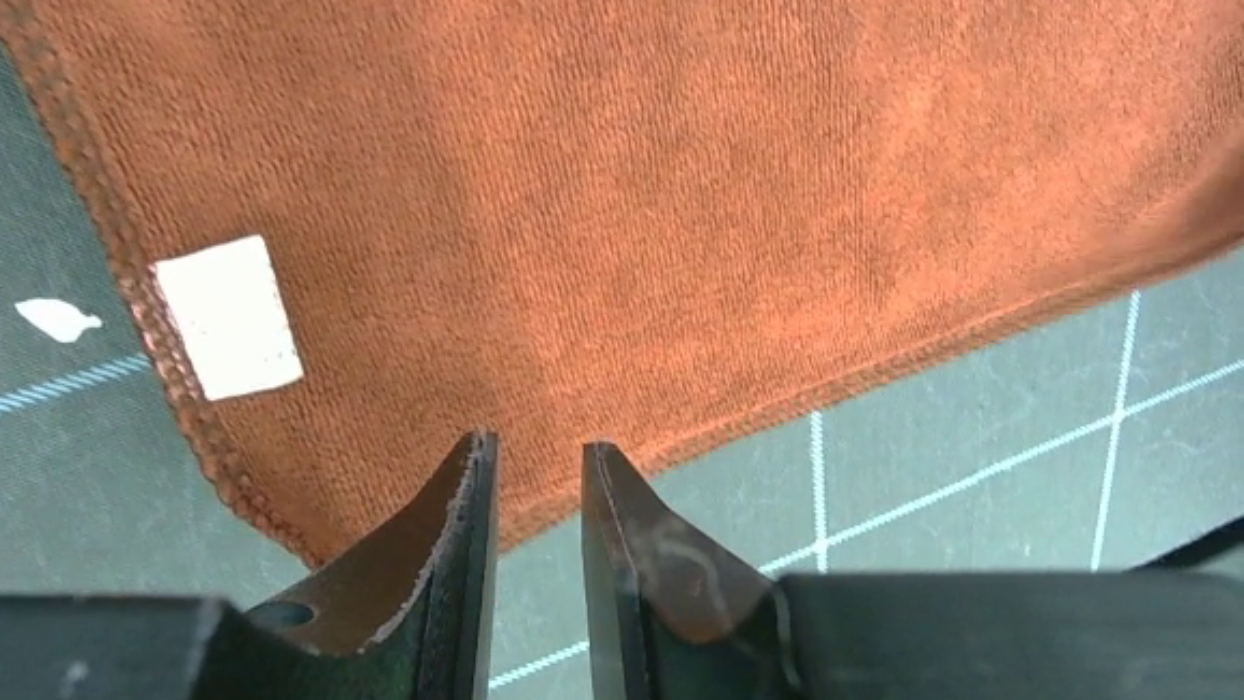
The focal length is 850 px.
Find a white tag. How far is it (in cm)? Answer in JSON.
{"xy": [227, 317], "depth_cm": 14.6}
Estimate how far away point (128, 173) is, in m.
0.14
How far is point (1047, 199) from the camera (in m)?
0.21
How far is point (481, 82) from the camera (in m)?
0.15
